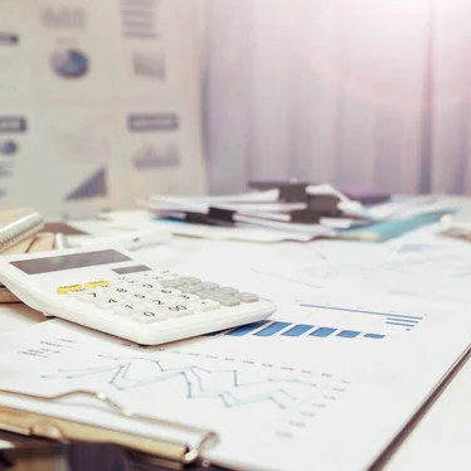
**Where along the depth axis is the white calculator, counting from the camera? Answer in a sentence.**
It's about 70.7 cm away.

**How far into the scene is the stack of paper seen at (300, 213), counting from the camera? Answer in a sentence.**
I'd estimate 109.8 cm.

**How far into the scene is the calculator keypad seen at (158, 296), counting from the camera? Answer in a sentence.**
The depth is 70.5 cm.

**Tell me the distance from the camera to point (130, 325). Tell me briefly.**
Estimated at 65.7 cm.

